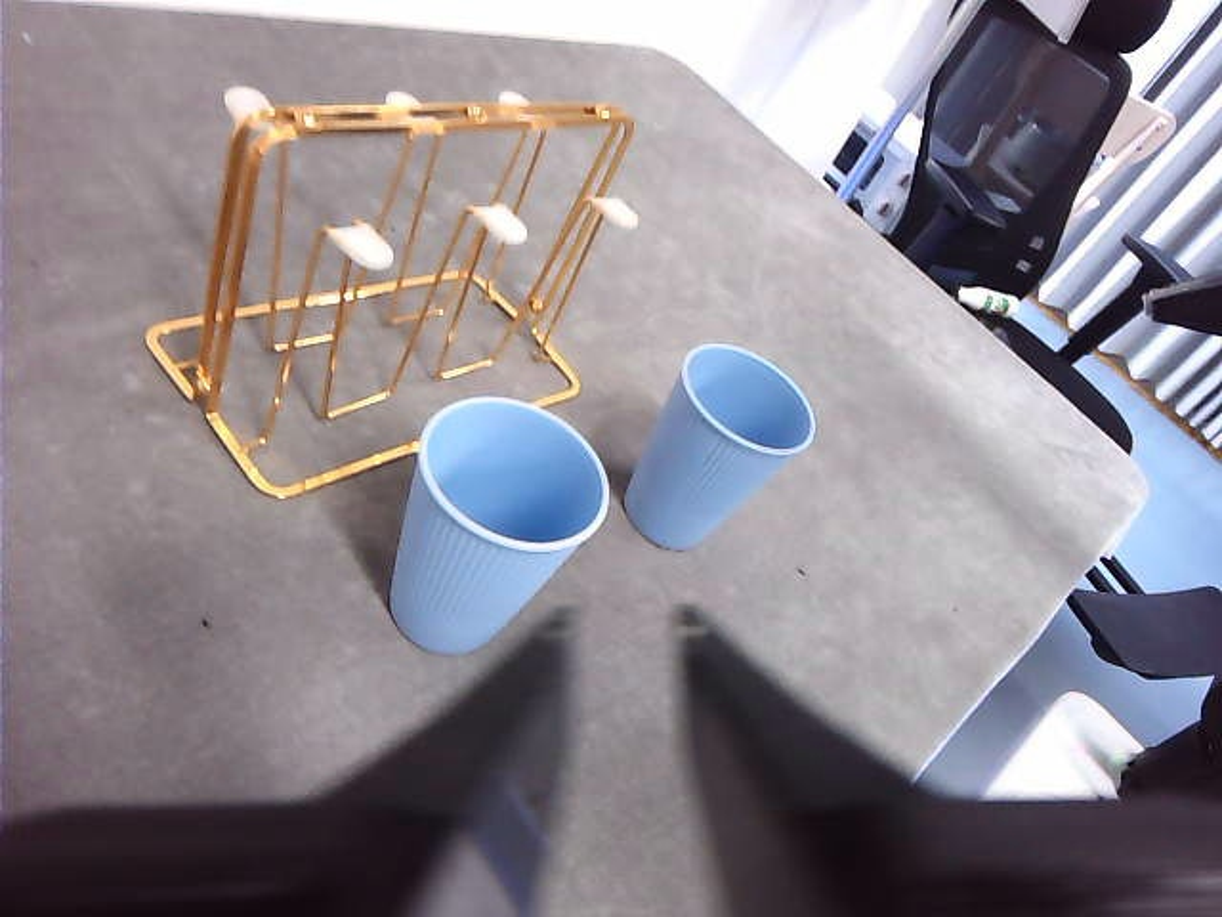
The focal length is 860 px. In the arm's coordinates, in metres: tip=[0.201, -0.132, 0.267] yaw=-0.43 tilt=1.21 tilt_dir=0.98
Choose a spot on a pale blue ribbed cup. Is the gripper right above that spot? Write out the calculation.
Pale blue ribbed cup: pixel (506, 497)
Going straight down, the gripper lands: below the picture
Error right in the picture ≈ 0.018 m
Error up in the picture ≈ 0.216 m
Picture right, in the arm's axes = (cos(yaw), sin(yaw)) = (cos(-0.43), sin(-0.43)) = (0.909, -0.417)
Picture up, in the arm's axes = (-sin(yaw), cos(yaw)) = (0.417, 0.909)
Move = error right × picture right + error up × picture up = 0.018 × (0.909, -0.417) + 0.216 × (0.417, 0.909) = (0.106, 0.189) m
Goal = tip + move = (0.201, -0.132) + (0.106, 0.189) = (0.307, 0.057) m
Distance to move = √(0.106² + 0.189²) = 0.217 m
Lined up (within 0.02 m)? 0.217 ≥ 0.02, so no
